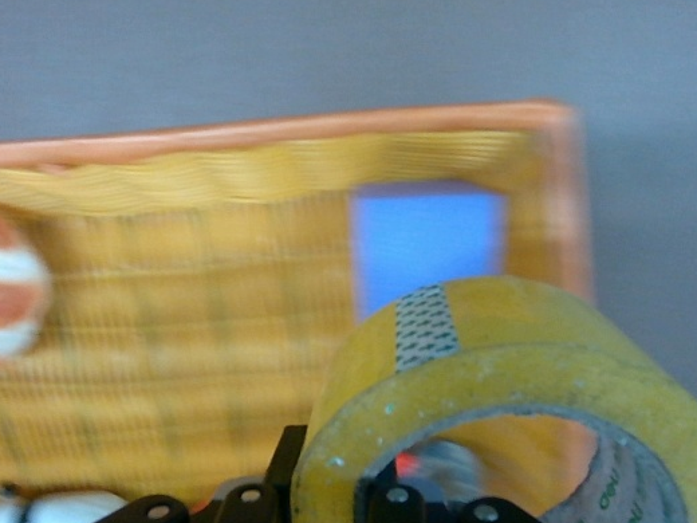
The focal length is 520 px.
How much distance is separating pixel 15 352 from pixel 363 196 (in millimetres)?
208

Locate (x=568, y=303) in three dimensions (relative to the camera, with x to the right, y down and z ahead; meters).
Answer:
(0.059, 0.011, 0.136)

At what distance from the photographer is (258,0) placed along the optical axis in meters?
0.274

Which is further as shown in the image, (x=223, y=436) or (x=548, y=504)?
(x=223, y=436)

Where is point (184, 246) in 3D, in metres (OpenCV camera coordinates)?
(-0.092, -0.008, 0.296)

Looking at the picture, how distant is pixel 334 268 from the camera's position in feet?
0.977

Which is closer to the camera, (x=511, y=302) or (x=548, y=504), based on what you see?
(x=511, y=302)

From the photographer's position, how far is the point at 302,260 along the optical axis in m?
0.297

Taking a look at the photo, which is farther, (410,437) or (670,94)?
(670,94)

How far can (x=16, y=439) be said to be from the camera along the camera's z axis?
0.320 m

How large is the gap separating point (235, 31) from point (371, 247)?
0.460 feet

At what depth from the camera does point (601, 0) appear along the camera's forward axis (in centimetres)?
27.3

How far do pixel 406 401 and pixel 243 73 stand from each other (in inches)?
8.75

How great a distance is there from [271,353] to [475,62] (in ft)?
0.654

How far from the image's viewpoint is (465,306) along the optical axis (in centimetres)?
13.2

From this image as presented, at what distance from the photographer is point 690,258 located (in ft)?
0.987

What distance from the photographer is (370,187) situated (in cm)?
25.9

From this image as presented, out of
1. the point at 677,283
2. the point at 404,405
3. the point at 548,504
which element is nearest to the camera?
the point at 404,405

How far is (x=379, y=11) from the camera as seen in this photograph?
0.275 m

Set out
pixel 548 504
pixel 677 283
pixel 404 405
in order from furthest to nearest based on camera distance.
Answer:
pixel 677 283
pixel 548 504
pixel 404 405

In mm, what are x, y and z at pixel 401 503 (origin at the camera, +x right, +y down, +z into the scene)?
(12, 54, 113)

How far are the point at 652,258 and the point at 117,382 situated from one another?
1.074ft

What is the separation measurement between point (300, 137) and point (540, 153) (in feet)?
0.357
